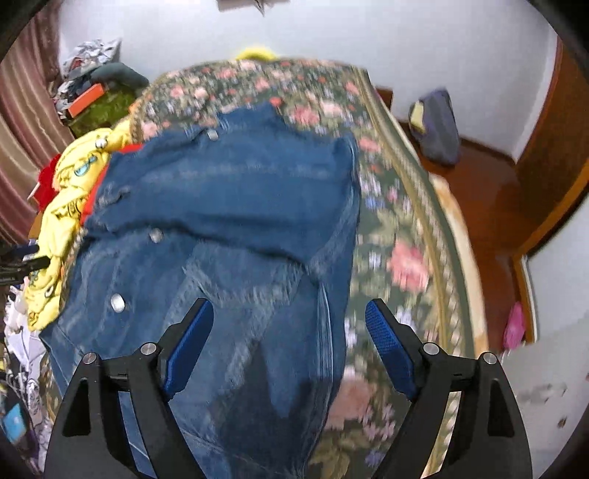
Question: dist the surface at (182, 181) to the surface at (427, 254)? Use a full sentence.
Answer: The 3D distance between the surface at (182, 181) and the surface at (427, 254) comes to 32.8 centimeters.

Question: Which has the lower depth value, the surface at (359, 410) or the surface at (384, 186)? Use a full sentence.
Answer: Comparing the surface at (359, 410) with the surface at (384, 186), the nearer to the camera is the surface at (359, 410).

Question: Which object, the surface at (196, 402) or the surface at (402, 320), has more distance to the camera? Use a full sentence.
Answer: Of the surface at (196, 402) and the surface at (402, 320), the more remote from the camera is the surface at (402, 320).

Question: Which is the closer of the two, the surface at (323, 373) or the surface at (427, 254)? Use a full sentence.
Answer: Of the surface at (323, 373) and the surface at (427, 254), the lower depth value goes to the surface at (323, 373).

Question: What's the depth of the surface at (182, 181) in this frame? Tell me briefly.
Answer: The surface at (182, 181) is at a depth of 28.5 centimeters.

Question: Please estimate how far the surface at (196, 402) lies from the surface at (323, 373). Use a full sentence.
Answer: The actual distance between the surface at (196, 402) and the surface at (323, 373) is close to 10.4 centimeters.

